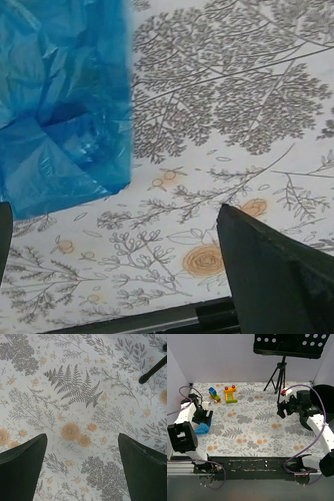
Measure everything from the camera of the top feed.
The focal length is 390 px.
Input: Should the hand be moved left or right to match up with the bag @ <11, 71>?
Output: Left
